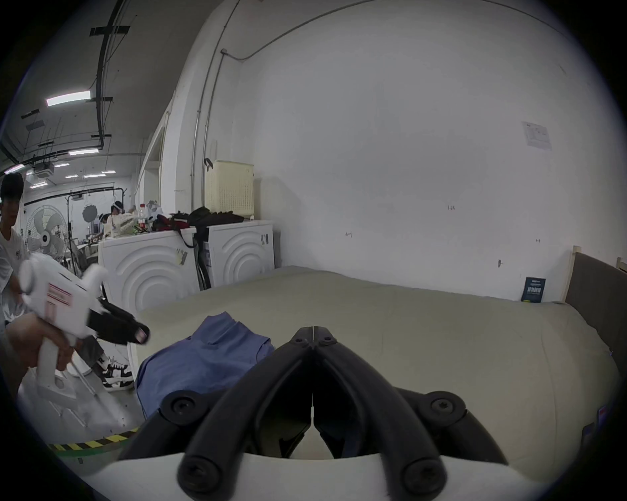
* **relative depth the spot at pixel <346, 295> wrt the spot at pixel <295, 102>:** -1.3 ft
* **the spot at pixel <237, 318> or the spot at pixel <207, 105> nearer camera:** The spot at pixel <237, 318>
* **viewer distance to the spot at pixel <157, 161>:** 9.9 ft
